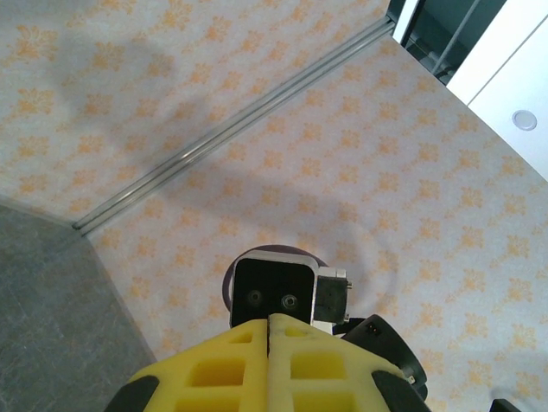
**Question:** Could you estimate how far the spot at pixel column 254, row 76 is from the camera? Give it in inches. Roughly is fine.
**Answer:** 30 in

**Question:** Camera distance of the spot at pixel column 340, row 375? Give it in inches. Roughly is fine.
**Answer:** 3 in

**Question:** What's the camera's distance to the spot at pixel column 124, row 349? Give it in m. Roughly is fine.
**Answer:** 0.61 m

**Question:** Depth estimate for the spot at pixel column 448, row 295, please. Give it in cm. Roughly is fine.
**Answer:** 74 cm

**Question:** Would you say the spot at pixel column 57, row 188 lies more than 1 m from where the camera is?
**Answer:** no

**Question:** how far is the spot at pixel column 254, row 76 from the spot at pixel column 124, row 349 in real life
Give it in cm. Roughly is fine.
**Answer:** 62 cm

